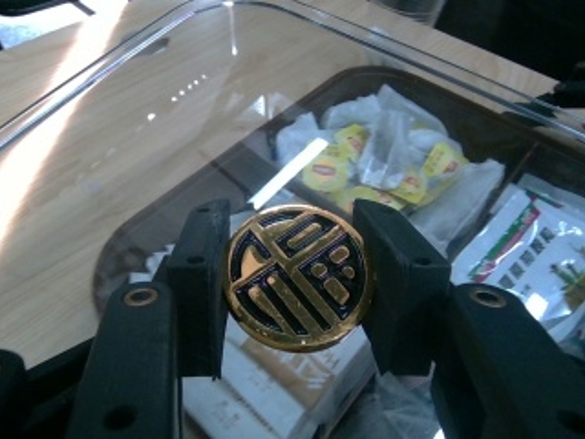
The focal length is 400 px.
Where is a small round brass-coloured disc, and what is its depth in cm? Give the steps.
Position in the image: (295, 277)
Endpoints: (283, 208), (309, 350)
Apparent span = sqrt((309 - 283)^2 + (350 - 208)^2) = 144 px
Physical span ≈ 3.5 cm
Distance from the camera = focal length * physical span / apparent span = 400 * 3.5 / 144 = 9.7 cm
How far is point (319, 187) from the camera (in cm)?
24.6
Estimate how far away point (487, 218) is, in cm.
21.3
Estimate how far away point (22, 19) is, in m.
1.48
